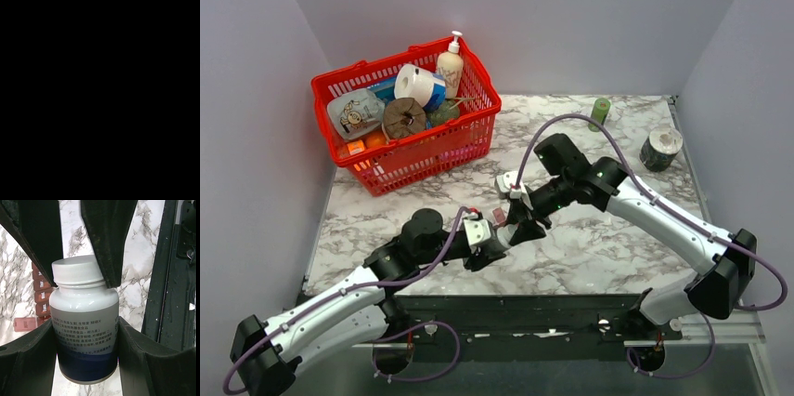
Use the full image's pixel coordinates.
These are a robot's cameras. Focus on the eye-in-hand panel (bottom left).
measured depth of the white cap at pixel (75,271)	4 in
camera-to-dark red-brown compartment strip at pixel (41,296) distance	13 in
viewer distance to the white pill bottle at pixel (86,335)	4 in
shallower of the point at (25,318) and the point at (130,328)	the point at (130,328)
the point at (170,317) distance from viewpoint	13 in
the white cap at pixel (75,271) / the point at (77,223) distance	16 in
closer to viewer the point at (77,223) vs the point at (88,347)	the point at (88,347)
